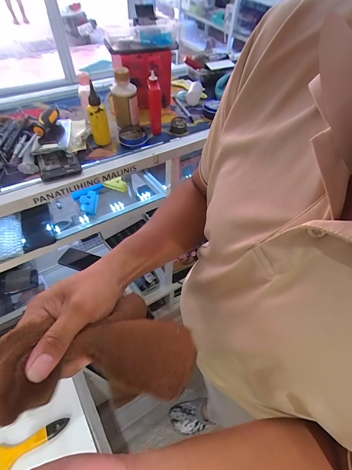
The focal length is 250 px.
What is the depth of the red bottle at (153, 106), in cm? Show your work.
Edge pixels: (153, 70), (155, 135)
Real span: about 14.7 cm
Span in pixels = sqrt((155 - 153)^2 + (135 - 70)^2) = 65 px
Depth = focal length * real span / span in pixels = 250 * 14.7 / 65 = 56.5 cm
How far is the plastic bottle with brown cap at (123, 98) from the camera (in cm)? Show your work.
Edge pixels: (120, 67), (126, 126)
Real span: about 13.6 cm
Span in pixels = sqrt((126 - 120)^2 + (126 - 67)^2) = 59 px
Depth = focal length * real span / span in pixels = 250 * 13.6 / 59 = 57.6 cm
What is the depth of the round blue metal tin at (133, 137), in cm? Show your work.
Edge pixels: (118, 137), (147, 137)
Real span: about 6.6 cm
Span in pixels = 147 - 118 = 29 px
Depth = focal length * real span / span in pixels = 250 * 6.6 / 29 = 56.9 cm
